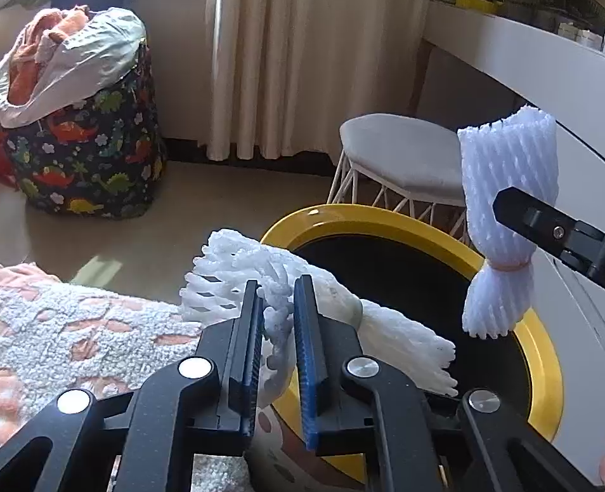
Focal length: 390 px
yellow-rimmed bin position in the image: column 538, row 369
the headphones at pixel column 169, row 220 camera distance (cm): not found
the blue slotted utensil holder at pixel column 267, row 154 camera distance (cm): not in this picture
